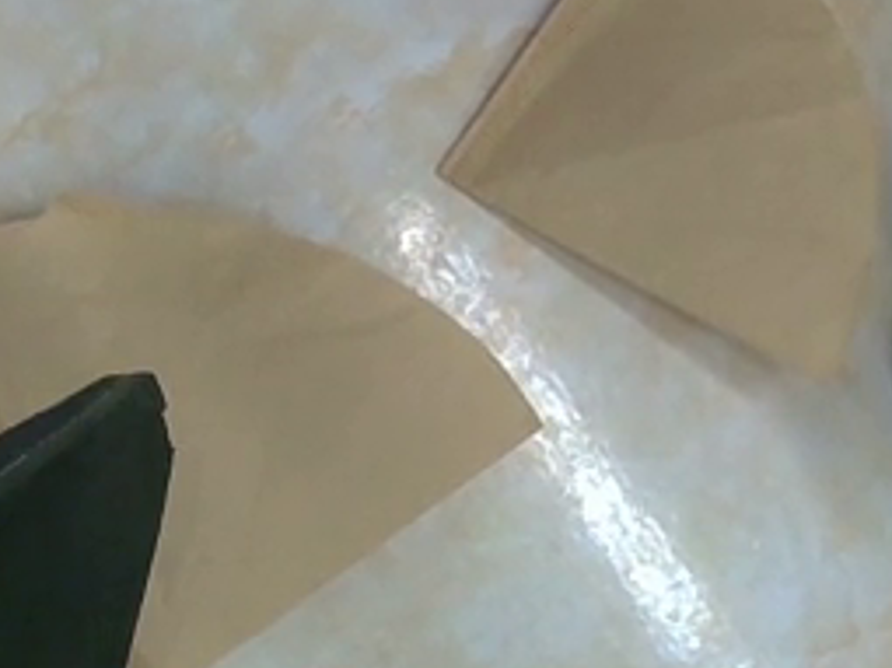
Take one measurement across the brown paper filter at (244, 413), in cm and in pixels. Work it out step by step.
Actual span ≈ 10.1 cm
Opposite edges: (113, 202), (342, 571)
Span in the image = √((342 − 113)² + (571 − 202)²) = 434 px
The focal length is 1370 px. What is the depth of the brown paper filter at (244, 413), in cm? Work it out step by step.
Distance = focal length × actual span / span in the image = 1370 × 10.1 / 434 = 31.9 cm
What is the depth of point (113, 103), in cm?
33.2
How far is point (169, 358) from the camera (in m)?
0.31
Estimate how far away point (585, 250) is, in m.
0.36
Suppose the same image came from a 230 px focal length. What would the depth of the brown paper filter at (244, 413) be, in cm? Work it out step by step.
Distance = focal length × actual span / span in the image = 230 × 10.1 / 434 = 5.4 cm
